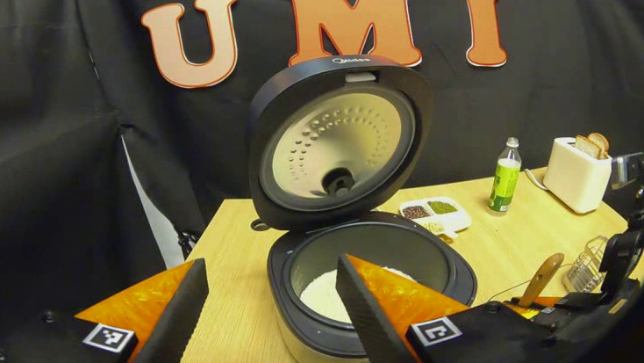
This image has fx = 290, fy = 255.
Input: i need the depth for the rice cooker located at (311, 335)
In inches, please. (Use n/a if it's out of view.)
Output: 9.7
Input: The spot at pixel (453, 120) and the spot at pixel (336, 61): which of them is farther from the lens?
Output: spot at pixel (453, 120)
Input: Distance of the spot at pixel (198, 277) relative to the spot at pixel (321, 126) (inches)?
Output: 8.5
